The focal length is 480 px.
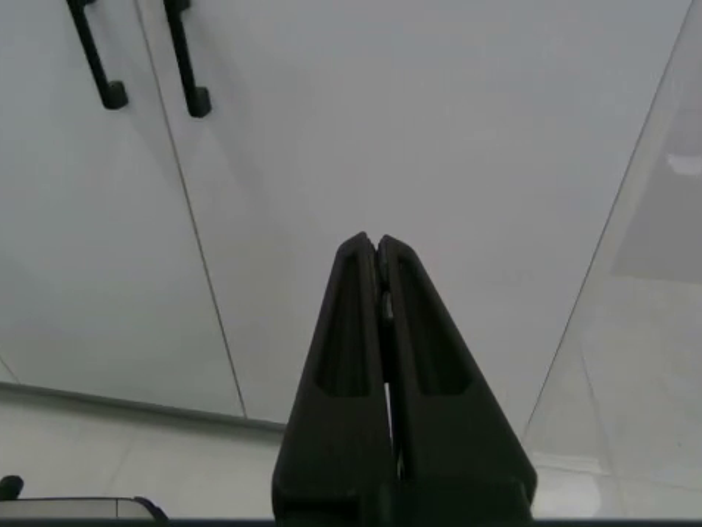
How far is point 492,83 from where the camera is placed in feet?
1.209

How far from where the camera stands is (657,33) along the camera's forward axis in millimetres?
330

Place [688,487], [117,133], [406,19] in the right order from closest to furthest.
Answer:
[406,19] < [117,133] < [688,487]

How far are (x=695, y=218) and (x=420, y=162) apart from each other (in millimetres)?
246

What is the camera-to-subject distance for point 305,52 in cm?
37.1

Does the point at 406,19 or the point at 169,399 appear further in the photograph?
the point at 169,399

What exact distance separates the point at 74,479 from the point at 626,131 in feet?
2.860

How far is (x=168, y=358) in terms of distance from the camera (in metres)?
0.675

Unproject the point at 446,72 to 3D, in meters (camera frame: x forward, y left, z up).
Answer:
(0.368, -0.073, 0.146)

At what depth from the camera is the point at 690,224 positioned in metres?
0.426

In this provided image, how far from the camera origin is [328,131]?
1.341 ft

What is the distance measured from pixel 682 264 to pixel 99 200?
1.937 ft

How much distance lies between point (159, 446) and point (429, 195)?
2.072 ft

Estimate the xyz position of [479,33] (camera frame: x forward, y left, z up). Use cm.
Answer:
(34.8, -9.3, 16.7)

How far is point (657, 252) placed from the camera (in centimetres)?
44.9

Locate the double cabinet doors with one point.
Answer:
(433, 161)

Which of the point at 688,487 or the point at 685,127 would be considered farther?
the point at 688,487

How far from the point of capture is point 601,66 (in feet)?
1.156
